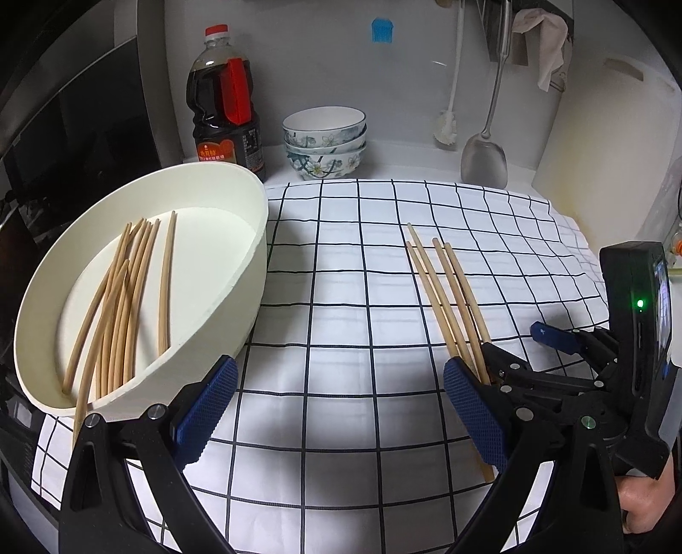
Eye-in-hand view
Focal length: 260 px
* **lens-to-surface at column 236, row 351 distance:** 16.7 cm
* **depth reading for the surface at column 232, row 235:** 24.5 cm
* **the surface at column 240, row 440 camera range:** 14.0 cm
* **more remote of the surface at column 234, row 444 and the surface at column 371, row 377:** The surface at column 371, row 377
* **true distance the surface at column 234, row 444 to the surface at column 371, row 377:** 10.7 cm
* **camera range to the surface at column 190, row 88:** 22.5 cm
* **depth at the surface at column 259, row 292:** 18.4 cm
